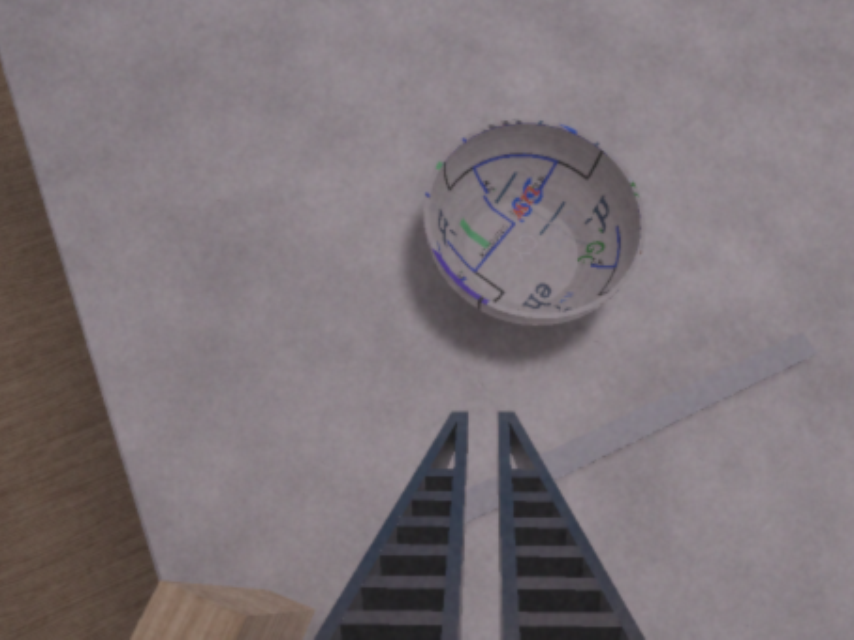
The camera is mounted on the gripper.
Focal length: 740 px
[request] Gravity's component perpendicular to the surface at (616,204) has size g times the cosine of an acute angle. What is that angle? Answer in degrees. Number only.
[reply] 70
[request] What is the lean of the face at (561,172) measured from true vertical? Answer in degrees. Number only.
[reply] 31
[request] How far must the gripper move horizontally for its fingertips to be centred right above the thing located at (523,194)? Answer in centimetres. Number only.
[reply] 16.4
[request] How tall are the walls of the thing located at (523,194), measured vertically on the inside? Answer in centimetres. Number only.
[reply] 4.8
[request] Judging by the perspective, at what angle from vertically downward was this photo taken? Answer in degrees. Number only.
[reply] 21
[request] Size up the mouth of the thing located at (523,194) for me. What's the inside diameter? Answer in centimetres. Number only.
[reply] 11.8
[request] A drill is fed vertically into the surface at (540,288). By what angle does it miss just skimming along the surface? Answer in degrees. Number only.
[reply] 89
